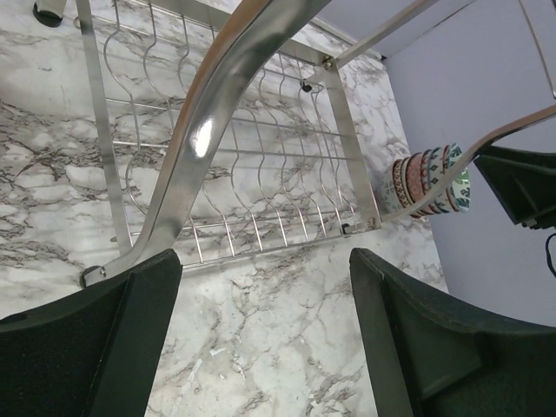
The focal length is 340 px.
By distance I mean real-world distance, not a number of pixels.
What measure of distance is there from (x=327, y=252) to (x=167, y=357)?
28.0cm

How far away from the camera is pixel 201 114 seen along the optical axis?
0.144 meters

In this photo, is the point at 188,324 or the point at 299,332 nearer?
the point at 188,324

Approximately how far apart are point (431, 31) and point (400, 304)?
0.942 meters

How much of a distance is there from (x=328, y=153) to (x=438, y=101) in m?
0.416

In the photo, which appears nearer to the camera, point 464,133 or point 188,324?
point 188,324

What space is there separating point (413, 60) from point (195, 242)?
78.0 cm

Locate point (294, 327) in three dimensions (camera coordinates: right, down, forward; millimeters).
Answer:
(18, 148, 439)

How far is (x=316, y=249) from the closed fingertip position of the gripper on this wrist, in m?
0.364

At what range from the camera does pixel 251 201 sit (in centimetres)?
44.4

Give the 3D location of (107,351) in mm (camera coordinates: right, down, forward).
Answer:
(-44, 35, 85)

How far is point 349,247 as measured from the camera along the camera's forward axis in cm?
56.4

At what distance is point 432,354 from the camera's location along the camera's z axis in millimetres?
72

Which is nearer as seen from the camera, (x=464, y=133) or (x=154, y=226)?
(x=154, y=226)

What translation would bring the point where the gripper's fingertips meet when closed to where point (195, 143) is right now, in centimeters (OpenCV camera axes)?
(-3.2, -5.0, 0.5)

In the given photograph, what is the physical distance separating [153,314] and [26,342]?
5.9cm

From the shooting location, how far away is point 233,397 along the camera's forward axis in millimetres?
357

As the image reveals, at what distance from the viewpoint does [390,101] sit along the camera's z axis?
836mm

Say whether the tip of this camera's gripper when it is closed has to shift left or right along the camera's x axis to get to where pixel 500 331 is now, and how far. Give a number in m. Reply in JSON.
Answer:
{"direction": "right", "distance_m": 0.043}

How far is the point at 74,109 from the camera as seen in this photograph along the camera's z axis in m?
0.323

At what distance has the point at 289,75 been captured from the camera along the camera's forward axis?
1.894 ft

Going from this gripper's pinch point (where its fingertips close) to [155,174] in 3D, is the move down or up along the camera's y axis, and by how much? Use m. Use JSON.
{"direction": "up", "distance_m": 0.060}

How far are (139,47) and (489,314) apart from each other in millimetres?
434

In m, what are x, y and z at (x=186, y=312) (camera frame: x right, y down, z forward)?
(-0.097, 0.101, 0.347)

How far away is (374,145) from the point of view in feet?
2.354

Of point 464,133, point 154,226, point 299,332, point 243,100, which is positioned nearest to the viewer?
point 154,226

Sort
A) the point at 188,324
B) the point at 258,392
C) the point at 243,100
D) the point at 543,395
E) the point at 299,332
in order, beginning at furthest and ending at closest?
the point at 243,100 → the point at 299,332 → the point at 258,392 → the point at 188,324 → the point at 543,395
